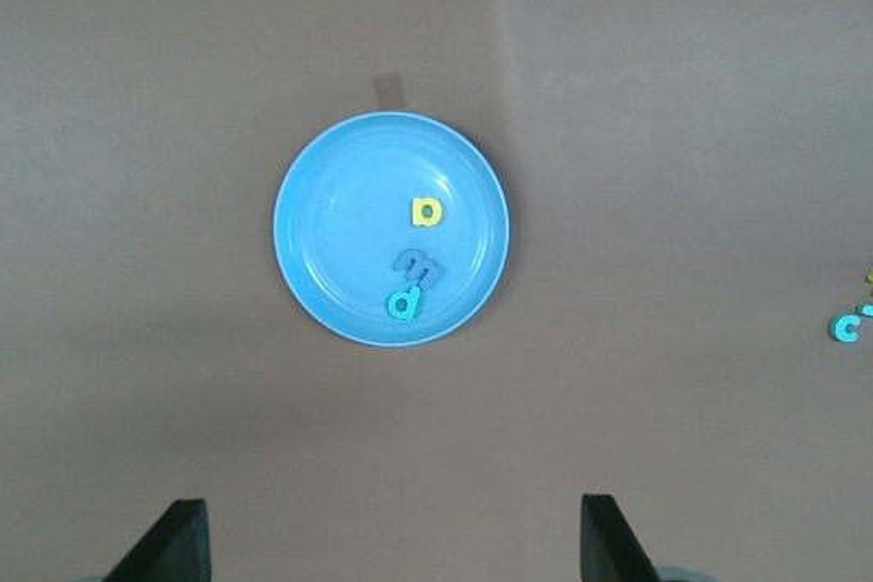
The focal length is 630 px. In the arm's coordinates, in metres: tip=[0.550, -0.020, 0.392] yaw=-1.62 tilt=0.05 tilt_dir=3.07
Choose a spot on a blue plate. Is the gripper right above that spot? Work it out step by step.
Blue plate: pixel (390, 270)
Going straight down, the gripper lands at: (426, 281)
Error right in the image ≈ -0.031 m
Error up in the image ≈ 0.010 m
Image right, in the arm's axes = (cos(yaw), sin(yaw)) = (cos(-1.62), sin(-1.62)) = (-0.049, -0.999)
Image up, in the arm's axes = (-sin(yaw), cos(yaw)) = (0.999, -0.049)
Move = error right · image right + error up · image up = -0.031 · (-0.049, -0.999) + 0.010 · (0.999, -0.049) = (0.012, 0.030) m
Target = tip + move = (0.550, -0.020) + (0.012, 0.030) = (0.562, 0.010) m
Distance to move = √(0.012² + 0.030²) = 0.032 m
Lined up (within 0.02 m)? 0.032 ≥ 0.02, so no
